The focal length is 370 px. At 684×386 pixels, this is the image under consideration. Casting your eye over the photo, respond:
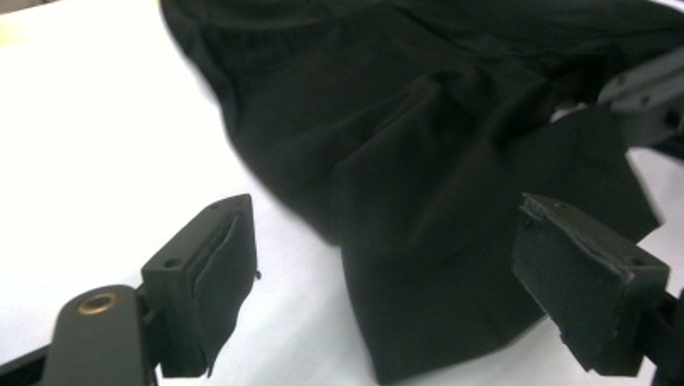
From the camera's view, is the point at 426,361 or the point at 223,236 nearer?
the point at 223,236

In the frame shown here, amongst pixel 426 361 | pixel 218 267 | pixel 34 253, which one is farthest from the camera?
pixel 34 253

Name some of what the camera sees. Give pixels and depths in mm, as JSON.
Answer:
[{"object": "bunched hem", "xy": [429, 327], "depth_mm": 127}]

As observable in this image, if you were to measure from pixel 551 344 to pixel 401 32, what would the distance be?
24.4cm

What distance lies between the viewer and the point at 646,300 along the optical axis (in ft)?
0.194

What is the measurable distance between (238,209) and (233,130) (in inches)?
5.44

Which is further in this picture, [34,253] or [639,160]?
[639,160]

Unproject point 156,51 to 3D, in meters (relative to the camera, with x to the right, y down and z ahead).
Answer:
(-0.133, -0.101, 0.263)

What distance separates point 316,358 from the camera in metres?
0.143

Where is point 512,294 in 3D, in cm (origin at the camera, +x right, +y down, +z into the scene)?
(6.2, 3.7, 13.2)

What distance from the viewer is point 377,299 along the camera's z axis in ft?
0.420

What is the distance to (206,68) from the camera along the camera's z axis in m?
0.232

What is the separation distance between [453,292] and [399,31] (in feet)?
0.772

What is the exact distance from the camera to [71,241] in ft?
0.549

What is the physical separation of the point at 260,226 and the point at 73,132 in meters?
0.128

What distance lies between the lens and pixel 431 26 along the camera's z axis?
0.297 metres

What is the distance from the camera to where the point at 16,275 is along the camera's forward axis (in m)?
0.156

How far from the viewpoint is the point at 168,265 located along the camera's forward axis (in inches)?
2.58
